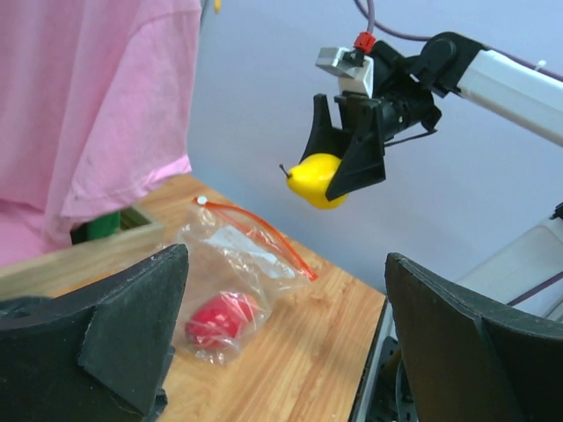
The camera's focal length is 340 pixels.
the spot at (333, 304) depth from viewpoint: 25.9 inches.
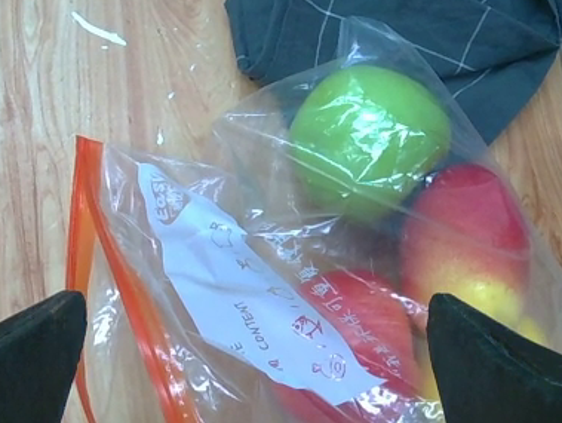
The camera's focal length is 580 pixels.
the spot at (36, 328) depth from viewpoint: 4.7 inches.
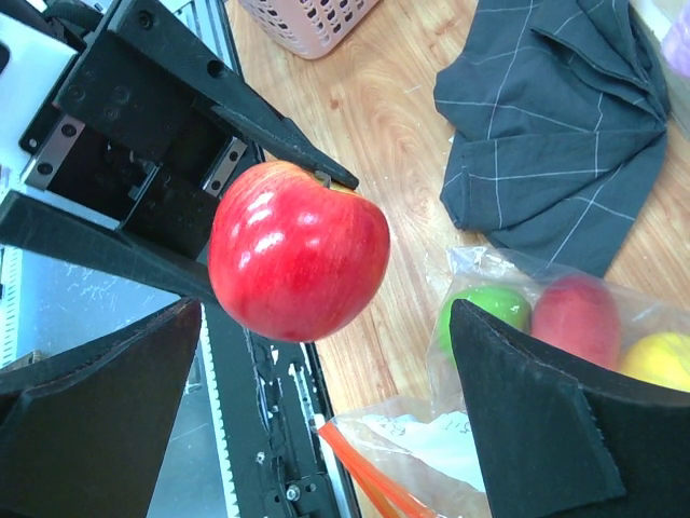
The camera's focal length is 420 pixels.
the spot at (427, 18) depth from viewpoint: 21.4 inches.
